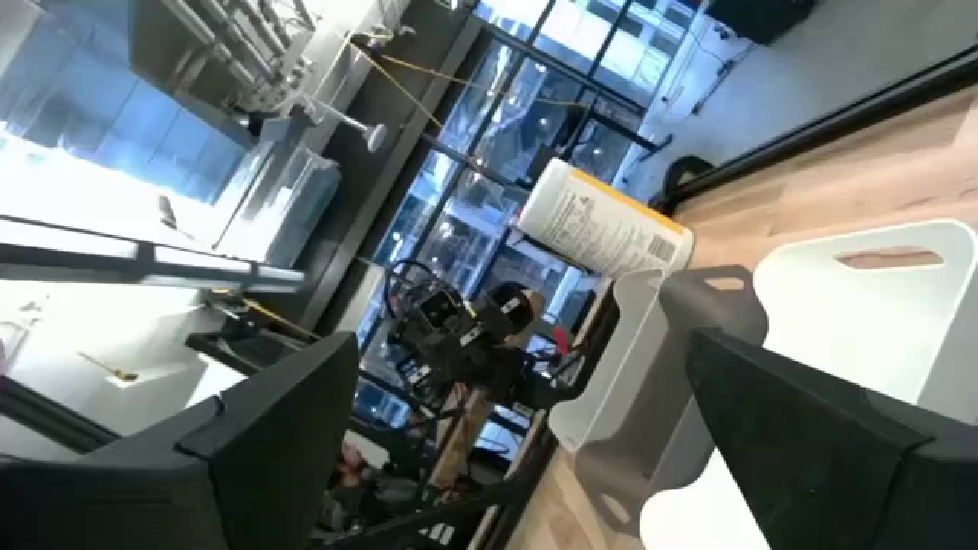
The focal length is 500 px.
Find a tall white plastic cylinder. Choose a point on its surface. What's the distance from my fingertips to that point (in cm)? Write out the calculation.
Where the fingertips would meet: at (534, 358), depth ~ 10.9 cm
Tall white plastic cylinder: at (599, 223), depth ~ 62.6 cm
Ahead = object depth - fingertip depth = 62.6 - 10.9 = 51.7 cm
Right of the fingertips ~ 13.3 cm
Down from the fingertips ~ -8.1 cm
Total distance = sqrt(ahead**2 + right**2 + down**2) = sqrt(51.7**2 + 13.3**2 + (-8.1)**2) = 54.0 cm
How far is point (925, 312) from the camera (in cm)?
27.2
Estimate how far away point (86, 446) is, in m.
0.69
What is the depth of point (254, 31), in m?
3.00
